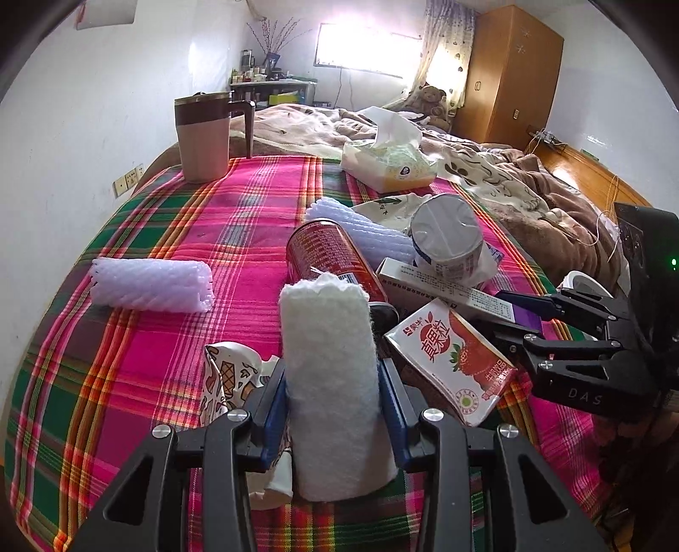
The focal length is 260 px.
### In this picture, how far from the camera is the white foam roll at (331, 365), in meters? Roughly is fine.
Its depth is about 0.10 m.

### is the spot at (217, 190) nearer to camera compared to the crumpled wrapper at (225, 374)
No

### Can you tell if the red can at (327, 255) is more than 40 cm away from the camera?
No

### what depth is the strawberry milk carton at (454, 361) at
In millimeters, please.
The camera is 128 mm from the strawberry milk carton at (454, 361).

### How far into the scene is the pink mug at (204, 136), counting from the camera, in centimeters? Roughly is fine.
The pink mug at (204, 136) sits about 27 cm away.

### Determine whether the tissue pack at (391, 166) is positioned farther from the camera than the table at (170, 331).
Yes

